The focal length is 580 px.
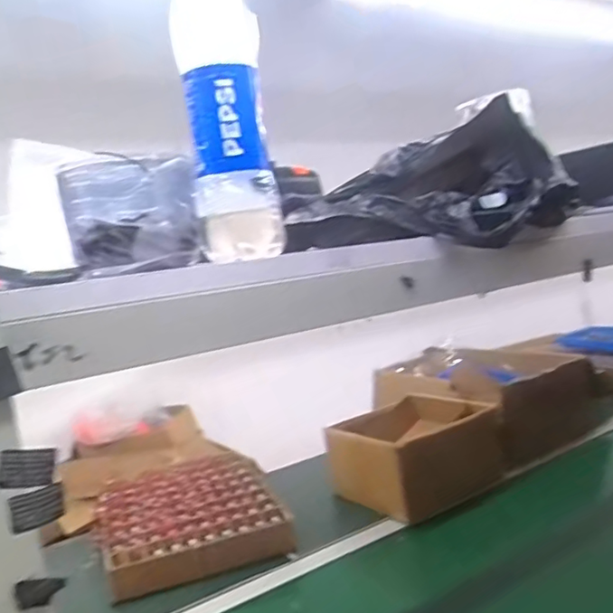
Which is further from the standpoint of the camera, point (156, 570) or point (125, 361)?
point (156, 570)

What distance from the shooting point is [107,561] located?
0.907m

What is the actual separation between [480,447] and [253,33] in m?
0.869

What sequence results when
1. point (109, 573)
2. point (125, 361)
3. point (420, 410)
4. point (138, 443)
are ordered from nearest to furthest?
point (125, 361) < point (109, 573) < point (420, 410) < point (138, 443)

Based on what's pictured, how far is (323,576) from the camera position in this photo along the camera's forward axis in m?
0.985

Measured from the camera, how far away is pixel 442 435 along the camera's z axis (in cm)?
105.7

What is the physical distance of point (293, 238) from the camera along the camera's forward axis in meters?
0.622

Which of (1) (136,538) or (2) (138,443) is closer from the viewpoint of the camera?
(1) (136,538)

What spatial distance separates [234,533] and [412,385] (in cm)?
51.7

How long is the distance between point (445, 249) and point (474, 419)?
639mm

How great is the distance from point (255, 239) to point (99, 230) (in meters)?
0.117

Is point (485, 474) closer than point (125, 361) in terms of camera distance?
No

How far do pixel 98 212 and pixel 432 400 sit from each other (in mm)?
937

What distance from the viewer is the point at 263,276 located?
0.422m

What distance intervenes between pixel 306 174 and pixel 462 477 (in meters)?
0.653

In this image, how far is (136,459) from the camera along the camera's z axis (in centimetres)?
194.5

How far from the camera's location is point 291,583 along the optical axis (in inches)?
37.72

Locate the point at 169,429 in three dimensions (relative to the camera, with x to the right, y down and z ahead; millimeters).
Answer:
(-490, 438, 2081)

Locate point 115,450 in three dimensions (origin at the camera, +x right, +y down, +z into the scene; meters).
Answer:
(-0.668, 0.504, 2.033)

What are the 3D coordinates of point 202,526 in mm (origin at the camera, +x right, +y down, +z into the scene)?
(-177, 373, 986)

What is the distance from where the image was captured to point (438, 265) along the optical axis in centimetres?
50.4

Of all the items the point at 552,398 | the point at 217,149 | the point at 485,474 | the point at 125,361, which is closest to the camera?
the point at 125,361

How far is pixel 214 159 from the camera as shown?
17.05 inches
